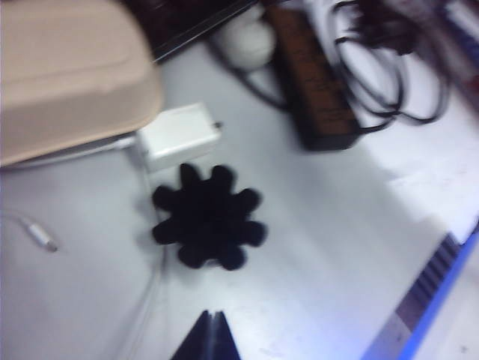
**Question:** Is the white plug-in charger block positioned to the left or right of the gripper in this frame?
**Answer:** left

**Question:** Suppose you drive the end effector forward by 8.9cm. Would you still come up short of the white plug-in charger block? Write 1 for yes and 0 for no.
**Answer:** 1

